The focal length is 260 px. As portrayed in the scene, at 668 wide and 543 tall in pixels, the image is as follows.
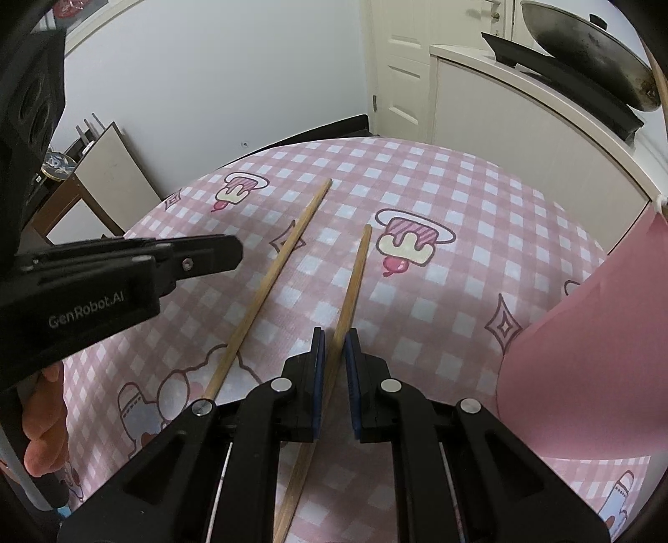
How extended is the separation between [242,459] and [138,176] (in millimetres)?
1414

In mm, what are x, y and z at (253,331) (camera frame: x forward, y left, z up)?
(137, 45, -34)

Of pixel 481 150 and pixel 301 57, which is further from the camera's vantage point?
pixel 301 57

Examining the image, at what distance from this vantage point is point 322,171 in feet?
0.68

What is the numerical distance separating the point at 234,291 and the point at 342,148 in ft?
0.53

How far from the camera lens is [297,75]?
3.559 feet

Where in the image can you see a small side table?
[92,188]

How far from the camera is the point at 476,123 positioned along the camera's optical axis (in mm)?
310

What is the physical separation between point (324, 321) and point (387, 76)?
1429mm

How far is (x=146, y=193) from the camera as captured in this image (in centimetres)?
102.1

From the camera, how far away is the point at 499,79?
0.22 metres

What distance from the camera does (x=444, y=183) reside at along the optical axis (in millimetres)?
181

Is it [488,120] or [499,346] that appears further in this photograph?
[488,120]

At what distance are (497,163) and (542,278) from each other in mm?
279

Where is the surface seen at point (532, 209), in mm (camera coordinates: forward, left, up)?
(158, -161, 50)

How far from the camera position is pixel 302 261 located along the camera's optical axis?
0.16 meters

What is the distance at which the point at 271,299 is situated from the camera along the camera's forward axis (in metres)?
0.15

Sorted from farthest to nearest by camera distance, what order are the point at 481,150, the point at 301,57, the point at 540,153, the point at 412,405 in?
1. the point at 301,57
2. the point at 481,150
3. the point at 540,153
4. the point at 412,405
